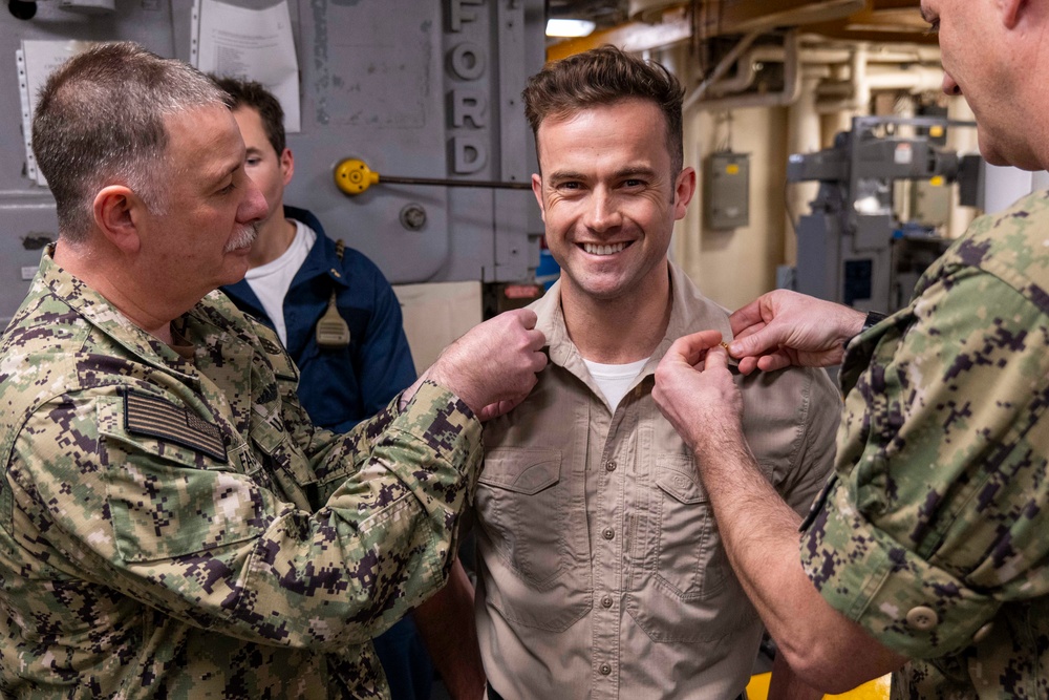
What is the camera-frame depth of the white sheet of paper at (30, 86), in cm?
222.1
